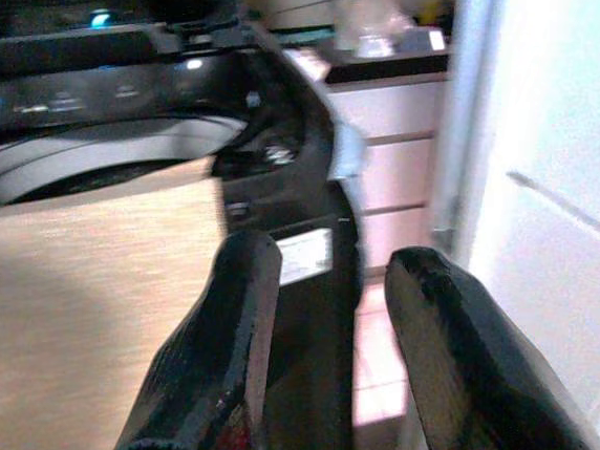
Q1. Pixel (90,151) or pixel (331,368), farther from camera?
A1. Pixel (90,151)

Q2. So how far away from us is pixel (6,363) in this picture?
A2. 338 millimetres

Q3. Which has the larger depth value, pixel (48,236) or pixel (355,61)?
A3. Pixel (355,61)

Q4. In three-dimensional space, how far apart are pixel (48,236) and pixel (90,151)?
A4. 472 millimetres

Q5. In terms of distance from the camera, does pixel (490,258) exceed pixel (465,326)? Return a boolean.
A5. True

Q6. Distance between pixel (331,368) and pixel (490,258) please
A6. 235 millimetres

